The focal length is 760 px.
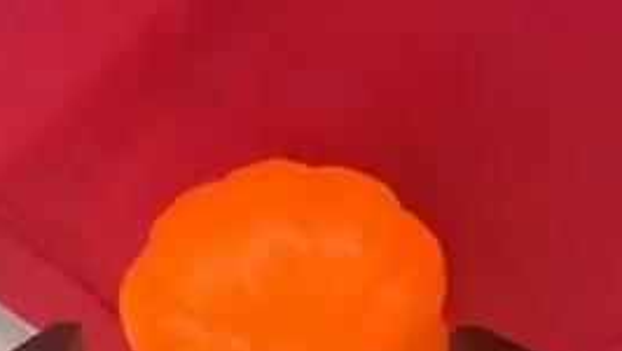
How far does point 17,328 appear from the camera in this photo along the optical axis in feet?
0.46

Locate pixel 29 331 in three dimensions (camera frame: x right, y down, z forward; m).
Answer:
(-0.056, 0.031, 0.142)

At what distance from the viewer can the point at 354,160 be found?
134 mm

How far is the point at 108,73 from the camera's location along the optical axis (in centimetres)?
12.7

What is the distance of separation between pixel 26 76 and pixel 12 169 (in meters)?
0.02

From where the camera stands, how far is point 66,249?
0.443ft

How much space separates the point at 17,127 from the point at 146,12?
3.0 cm

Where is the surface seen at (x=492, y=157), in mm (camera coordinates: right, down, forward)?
(31, -3, 136)

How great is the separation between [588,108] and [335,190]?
49mm

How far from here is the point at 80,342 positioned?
0.284ft

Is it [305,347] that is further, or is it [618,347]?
[618,347]

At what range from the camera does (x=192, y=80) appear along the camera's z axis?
128mm

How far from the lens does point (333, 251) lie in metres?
0.11

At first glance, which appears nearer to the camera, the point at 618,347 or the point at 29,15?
the point at 29,15

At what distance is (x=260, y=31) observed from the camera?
12.7 cm

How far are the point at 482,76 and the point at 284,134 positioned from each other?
3.4cm

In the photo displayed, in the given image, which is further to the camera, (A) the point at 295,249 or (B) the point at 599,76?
(B) the point at 599,76

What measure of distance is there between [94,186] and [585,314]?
93 mm

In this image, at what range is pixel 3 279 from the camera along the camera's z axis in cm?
13.5

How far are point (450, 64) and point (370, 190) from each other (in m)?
0.03

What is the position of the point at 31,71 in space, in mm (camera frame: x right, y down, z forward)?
(-48, -18, 126)
